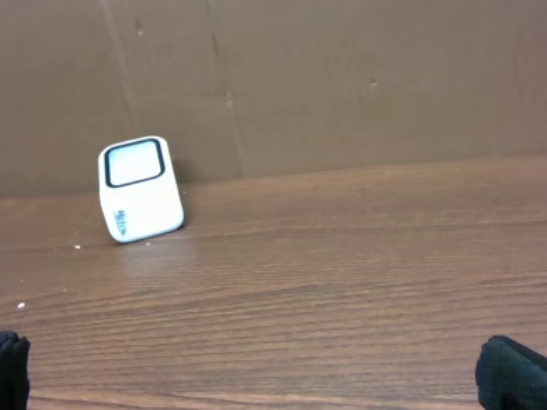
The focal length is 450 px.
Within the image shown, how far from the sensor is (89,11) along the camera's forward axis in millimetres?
580

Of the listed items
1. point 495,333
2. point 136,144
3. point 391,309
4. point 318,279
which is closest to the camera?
point 495,333

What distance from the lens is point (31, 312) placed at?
43.8 cm

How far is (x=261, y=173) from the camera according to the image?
65.8 cm

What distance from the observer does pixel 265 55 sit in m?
0.576

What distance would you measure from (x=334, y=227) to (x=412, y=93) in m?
0.215

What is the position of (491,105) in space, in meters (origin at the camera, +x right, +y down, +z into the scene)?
(0.275, -0.126, 0.567)

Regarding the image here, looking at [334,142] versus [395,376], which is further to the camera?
[334,142]

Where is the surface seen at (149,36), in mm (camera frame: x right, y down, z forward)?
(-165, -224, 585)

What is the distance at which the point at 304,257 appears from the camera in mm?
453

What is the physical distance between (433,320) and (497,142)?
0.339 m

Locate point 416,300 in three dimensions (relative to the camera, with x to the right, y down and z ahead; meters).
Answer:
(0.118, 0.078, 0.374)

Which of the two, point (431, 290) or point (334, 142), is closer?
point (431, 290)

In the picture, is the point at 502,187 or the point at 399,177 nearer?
the point at 502,187

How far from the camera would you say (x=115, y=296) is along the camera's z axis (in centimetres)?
44.3

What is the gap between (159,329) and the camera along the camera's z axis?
389 millimetres

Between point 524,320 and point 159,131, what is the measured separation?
0.510 meters

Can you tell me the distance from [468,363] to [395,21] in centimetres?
39.9

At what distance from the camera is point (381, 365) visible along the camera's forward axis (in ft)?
1.054

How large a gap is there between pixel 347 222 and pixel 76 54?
1.439ft

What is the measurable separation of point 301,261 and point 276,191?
174 mm

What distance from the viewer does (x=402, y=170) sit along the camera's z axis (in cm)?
59.8

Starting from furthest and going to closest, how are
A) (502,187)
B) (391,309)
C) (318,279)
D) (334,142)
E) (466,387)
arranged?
(334,142), (502,187), (318,279), (391,309), (466,387)
